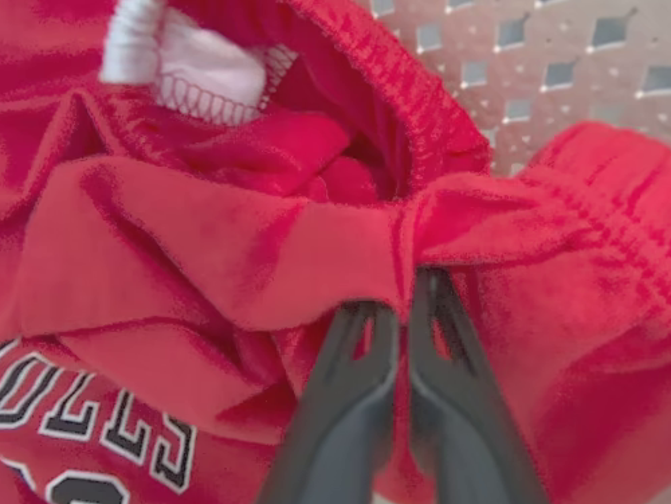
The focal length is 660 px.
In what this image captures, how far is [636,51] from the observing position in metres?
0.108

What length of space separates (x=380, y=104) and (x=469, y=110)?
0.073 ft

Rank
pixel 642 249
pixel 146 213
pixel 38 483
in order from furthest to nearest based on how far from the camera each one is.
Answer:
pixel 38 483
pixel 146 213
pixel 642 249

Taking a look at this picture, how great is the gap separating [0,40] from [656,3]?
0.114m

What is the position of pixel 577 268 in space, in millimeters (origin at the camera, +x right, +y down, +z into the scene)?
(35, 2, 92)

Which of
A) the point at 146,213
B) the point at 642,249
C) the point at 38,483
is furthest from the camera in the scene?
the point at 38,483

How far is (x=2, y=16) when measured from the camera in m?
0.122

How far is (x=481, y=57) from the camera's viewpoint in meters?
0.129

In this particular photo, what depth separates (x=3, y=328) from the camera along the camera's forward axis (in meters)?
0.121

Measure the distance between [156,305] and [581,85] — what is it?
88 mm

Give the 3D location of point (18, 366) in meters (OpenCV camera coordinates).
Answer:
(-0.063, 0.023, 0.135)

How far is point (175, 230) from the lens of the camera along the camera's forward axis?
0.113 metres

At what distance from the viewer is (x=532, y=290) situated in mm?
95

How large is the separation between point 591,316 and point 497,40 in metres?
0.060

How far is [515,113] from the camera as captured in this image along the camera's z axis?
0.135m

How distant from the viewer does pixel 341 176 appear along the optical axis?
0.466ft

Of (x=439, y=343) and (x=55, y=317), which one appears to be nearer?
(x=439, y=343)

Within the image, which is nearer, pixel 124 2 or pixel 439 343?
pixel 439 343

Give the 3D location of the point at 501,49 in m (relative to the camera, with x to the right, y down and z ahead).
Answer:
(0.033, -0.040, 0.125)

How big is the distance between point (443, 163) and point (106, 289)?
0.068 meters

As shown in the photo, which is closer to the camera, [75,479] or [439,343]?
[439,343]

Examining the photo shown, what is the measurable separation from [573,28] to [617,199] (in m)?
0.037

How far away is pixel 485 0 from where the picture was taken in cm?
11.9
